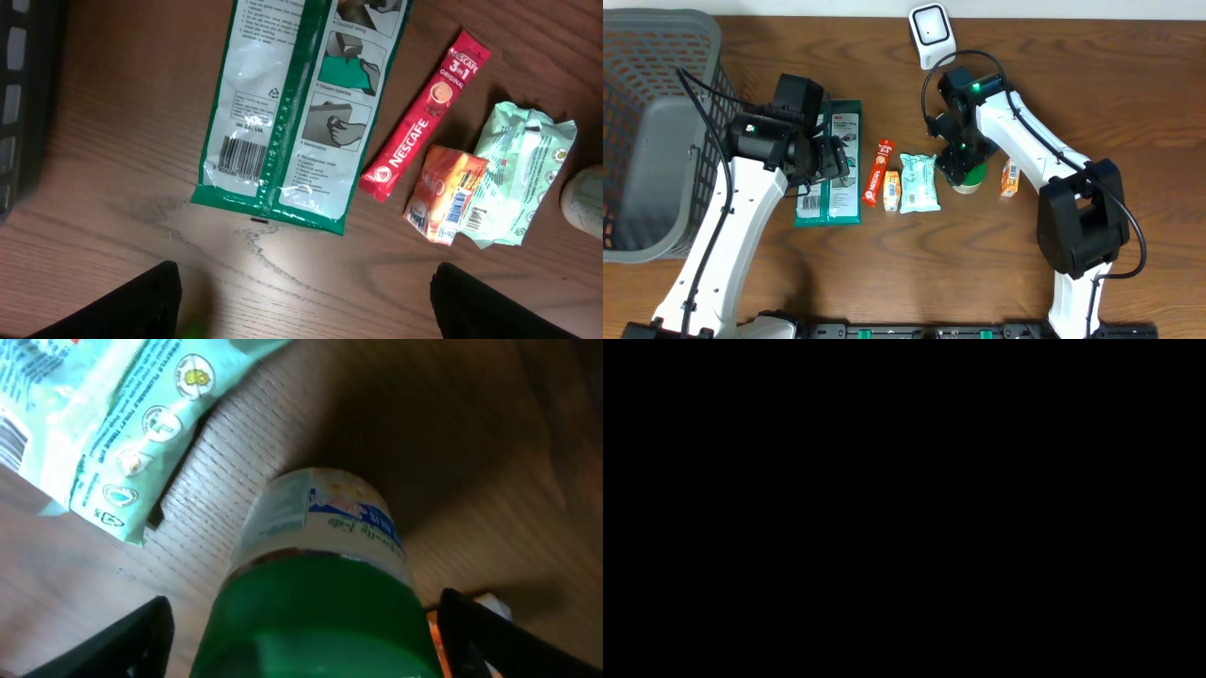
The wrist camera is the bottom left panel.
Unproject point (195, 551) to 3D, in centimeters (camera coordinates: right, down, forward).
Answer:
(-5.5, 2.4, 16.4)

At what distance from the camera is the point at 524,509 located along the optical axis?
0.137 metres

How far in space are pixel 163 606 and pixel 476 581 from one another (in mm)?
151

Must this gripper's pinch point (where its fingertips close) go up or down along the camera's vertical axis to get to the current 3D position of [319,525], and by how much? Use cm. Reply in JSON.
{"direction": "up", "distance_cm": 2.9}

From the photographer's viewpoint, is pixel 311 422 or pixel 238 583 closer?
pixel 238 583

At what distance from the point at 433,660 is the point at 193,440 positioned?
4.62 inches

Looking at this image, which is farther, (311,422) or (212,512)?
(212,512)

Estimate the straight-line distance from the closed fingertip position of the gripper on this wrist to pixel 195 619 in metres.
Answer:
0.122

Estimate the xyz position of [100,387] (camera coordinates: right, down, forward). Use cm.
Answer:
(-6.4, -3.8, 9.7)

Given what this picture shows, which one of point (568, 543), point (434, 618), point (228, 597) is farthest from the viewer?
point (434, 618)

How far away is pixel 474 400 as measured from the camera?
0.115 m

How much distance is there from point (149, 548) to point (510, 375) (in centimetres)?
18.2

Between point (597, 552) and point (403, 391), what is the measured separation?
0.126 meters

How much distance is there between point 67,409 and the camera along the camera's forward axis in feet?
0.331

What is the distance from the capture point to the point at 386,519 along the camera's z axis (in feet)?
0.357

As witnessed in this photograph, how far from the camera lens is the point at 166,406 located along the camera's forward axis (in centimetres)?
9.5

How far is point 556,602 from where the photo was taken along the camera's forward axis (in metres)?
0.163

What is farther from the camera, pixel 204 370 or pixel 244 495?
pixel 244 495

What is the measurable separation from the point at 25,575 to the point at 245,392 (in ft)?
0.591

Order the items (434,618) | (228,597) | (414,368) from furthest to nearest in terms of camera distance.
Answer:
(434,618) → (414,368) → (228,597)

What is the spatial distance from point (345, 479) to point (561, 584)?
13.3 cm

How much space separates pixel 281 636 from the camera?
6.1 cm

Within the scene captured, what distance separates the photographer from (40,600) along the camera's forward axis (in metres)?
0.195

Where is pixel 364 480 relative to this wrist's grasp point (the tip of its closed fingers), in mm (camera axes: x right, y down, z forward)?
(29, -46, 40)

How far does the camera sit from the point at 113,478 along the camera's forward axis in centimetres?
11.0

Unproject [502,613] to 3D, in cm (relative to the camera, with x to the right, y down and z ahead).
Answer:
(10.2, 5.3, 15.1)

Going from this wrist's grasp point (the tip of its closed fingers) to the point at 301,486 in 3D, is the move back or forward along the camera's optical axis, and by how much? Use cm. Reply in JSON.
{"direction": "forward", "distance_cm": 1.8}
